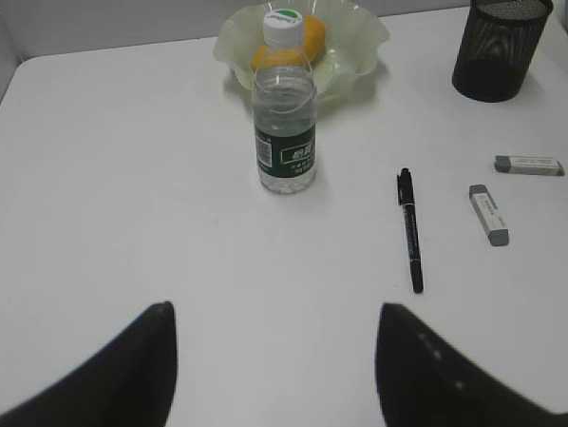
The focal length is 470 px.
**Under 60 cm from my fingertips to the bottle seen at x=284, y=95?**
yes

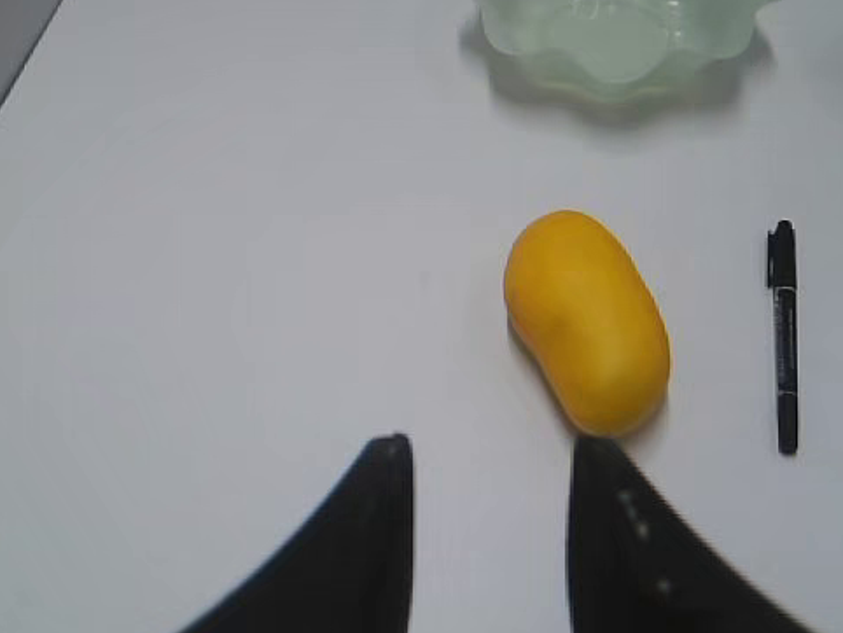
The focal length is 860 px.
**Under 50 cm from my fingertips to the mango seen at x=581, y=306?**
yes

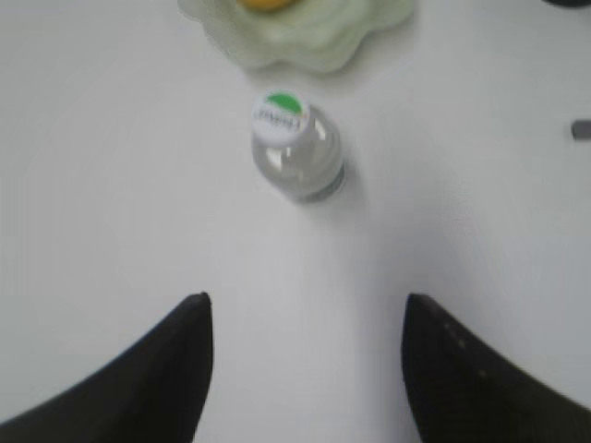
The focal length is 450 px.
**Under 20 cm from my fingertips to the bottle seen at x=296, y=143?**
yes

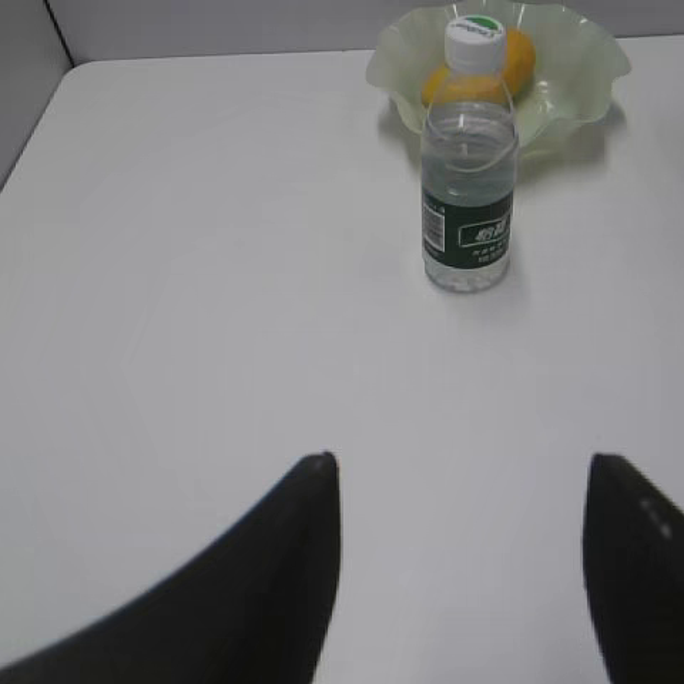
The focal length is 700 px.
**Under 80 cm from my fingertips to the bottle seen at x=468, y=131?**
yes

